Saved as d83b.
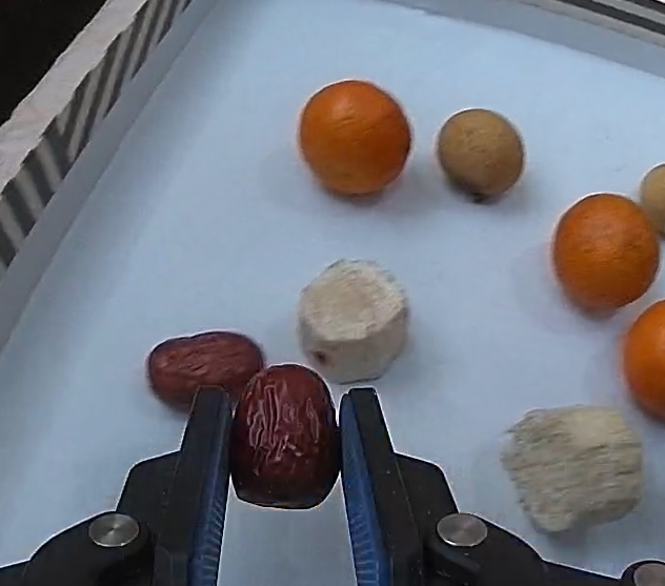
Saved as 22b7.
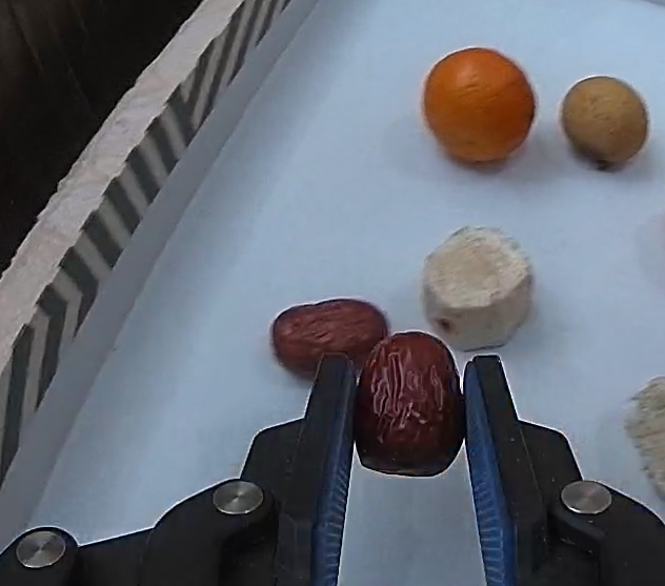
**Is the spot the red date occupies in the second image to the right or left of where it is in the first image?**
Right

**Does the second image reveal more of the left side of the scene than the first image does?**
Yes

